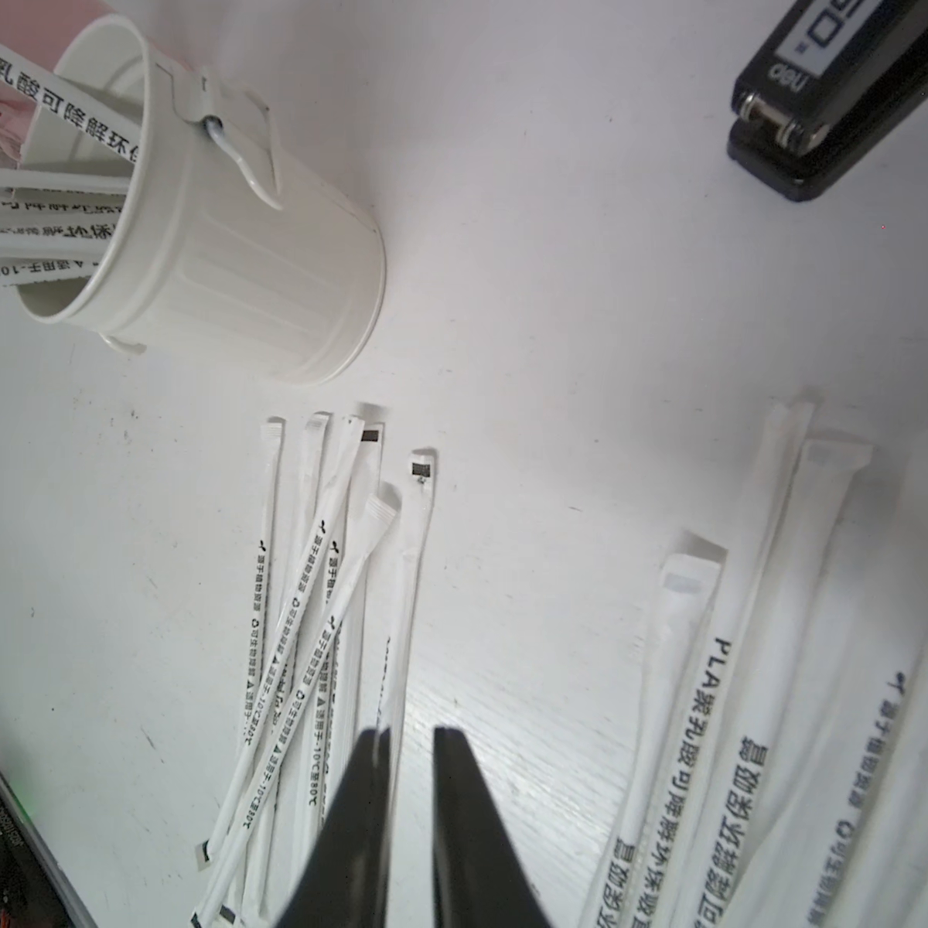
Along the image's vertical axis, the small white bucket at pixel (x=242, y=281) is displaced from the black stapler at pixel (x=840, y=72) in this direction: down.
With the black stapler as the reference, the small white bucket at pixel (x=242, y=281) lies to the left in the picture.
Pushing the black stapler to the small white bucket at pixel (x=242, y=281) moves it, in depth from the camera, farther
